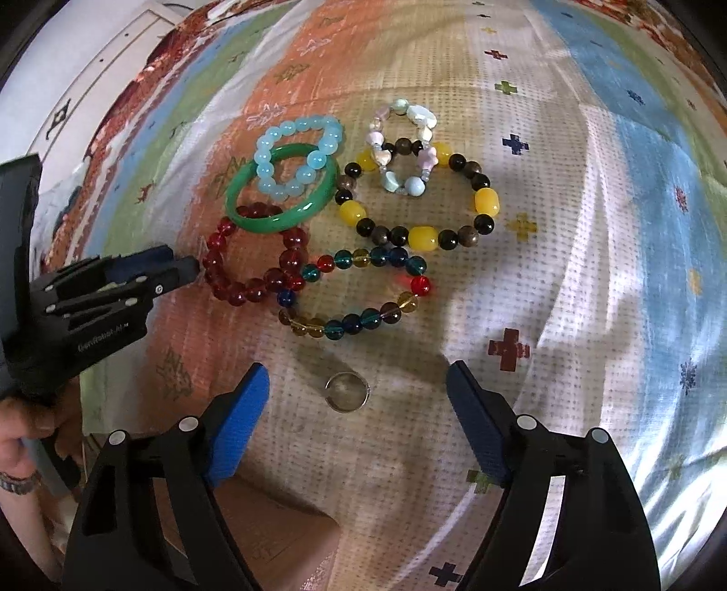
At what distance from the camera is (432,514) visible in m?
0.093

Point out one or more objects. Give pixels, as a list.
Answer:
- brown box (273, 537)
- plain silver ring (346, 392)

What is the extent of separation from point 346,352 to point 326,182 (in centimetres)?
9.2

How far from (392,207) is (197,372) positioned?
149mm

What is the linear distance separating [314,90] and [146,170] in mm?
224

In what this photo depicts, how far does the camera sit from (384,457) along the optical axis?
109 millimetres

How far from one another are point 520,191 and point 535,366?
0.281 ft

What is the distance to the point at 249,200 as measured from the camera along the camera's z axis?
169mm

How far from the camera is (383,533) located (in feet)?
0.316

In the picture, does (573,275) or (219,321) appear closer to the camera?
(573,275)

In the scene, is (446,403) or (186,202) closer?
(446,403)

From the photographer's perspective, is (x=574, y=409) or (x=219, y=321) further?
(x=219, y=321)

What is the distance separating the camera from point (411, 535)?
9.2cm

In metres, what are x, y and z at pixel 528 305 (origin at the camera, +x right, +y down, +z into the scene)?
(0.073, 0.003, 0.108)

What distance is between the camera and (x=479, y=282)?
117 mm

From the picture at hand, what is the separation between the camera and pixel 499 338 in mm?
109

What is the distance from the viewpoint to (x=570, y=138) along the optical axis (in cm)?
11.4

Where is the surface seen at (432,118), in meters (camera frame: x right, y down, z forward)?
(0.040, -0.104, 0.134)
